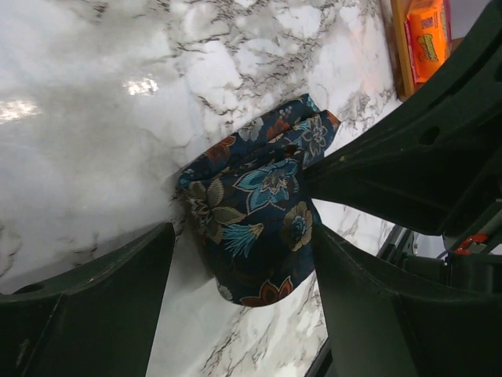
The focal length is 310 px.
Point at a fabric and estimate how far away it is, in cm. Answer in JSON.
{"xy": [255, 214], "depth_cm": 13.6}
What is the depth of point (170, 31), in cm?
15.2
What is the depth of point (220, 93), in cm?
18.1
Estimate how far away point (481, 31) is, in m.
0.117
